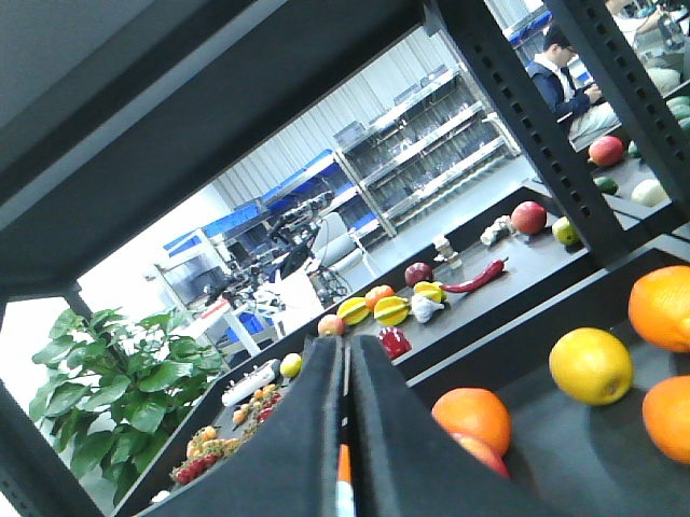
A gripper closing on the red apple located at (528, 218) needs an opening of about 8 centimeters.
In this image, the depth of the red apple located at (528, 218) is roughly 128 centimeters.
